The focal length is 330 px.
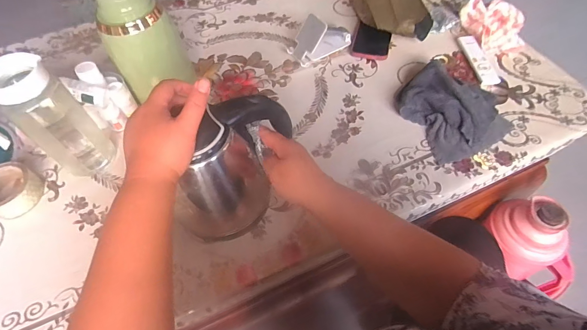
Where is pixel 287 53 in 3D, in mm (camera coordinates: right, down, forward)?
(-13, -247, 737)

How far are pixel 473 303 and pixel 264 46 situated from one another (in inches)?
25.24

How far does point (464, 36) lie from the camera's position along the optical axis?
0.716m

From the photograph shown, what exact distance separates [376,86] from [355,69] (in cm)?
6.6

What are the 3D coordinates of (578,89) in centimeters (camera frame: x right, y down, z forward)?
(55.5, -14.8, 64.8)

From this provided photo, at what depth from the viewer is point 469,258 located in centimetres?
38.6

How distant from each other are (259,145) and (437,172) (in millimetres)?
309

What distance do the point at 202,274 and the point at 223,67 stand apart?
1.476 ft

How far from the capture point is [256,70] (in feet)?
2.375

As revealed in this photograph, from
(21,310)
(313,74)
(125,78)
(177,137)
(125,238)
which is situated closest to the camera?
(125,238)

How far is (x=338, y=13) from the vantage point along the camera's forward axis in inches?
32.62

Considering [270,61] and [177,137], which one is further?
[270,61]

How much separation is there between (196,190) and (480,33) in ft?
2.213

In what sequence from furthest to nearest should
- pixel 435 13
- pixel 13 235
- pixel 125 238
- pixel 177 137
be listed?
1. pixel 435 13
2. pixel 13 235
3. pixel 177 137
4. pixel 125 238

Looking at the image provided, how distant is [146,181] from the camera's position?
1.076ft

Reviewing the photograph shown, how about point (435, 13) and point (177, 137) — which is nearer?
point (177, 137)

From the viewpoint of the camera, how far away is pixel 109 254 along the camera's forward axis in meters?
0.298

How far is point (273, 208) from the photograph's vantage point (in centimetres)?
53.5

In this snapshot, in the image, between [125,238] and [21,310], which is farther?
[21,310]

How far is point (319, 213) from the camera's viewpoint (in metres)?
0.400

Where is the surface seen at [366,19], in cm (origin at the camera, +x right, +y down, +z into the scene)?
(16.5, -33.0, 75.6)

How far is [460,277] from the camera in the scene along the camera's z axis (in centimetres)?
37.5

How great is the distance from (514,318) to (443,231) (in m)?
0.339
